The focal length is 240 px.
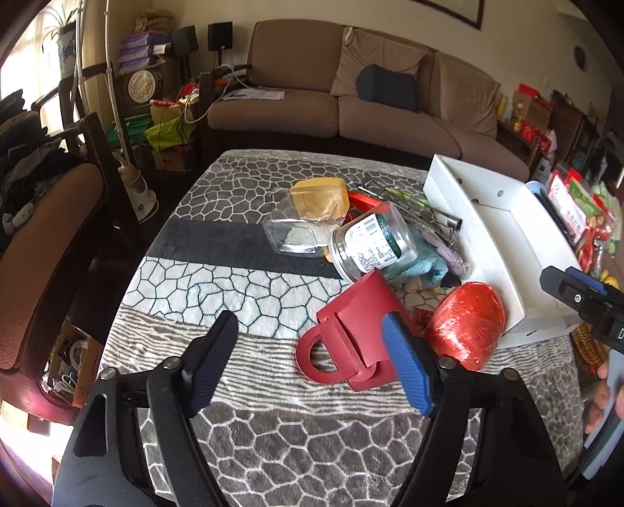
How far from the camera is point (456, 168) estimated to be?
1.448 feet

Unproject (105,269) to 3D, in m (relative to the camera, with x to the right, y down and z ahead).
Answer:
(-0.843, 0.073, 0.720)

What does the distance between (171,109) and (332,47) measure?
0.966 m

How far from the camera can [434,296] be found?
1.035 ft

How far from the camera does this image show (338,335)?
22.4 cm

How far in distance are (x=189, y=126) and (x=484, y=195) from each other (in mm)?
1265

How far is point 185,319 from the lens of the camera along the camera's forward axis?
0.258 m

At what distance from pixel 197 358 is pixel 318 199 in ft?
0.914

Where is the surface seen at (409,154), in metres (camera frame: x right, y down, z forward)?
(0.452, -0.443, 0.967)

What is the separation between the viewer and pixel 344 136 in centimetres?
95.0

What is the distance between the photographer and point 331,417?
0.203 m

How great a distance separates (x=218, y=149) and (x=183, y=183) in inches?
10.68

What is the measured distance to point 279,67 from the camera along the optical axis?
1.136 meters

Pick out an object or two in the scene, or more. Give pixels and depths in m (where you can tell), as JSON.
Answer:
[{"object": "clear plastic tub", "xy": [293, 238]}, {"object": "ring handle", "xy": [306, 357]}, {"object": "yellow box", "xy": [320, 197], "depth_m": 0.326}, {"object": "teal cloth", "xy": [421, 269], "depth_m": 0.276}]

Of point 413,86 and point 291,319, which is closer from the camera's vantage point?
point 291,319

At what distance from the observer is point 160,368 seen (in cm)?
6.4

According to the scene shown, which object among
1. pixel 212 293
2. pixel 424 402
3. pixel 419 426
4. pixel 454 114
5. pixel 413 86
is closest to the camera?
pixel 424 402

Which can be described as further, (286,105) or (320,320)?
(286,105)
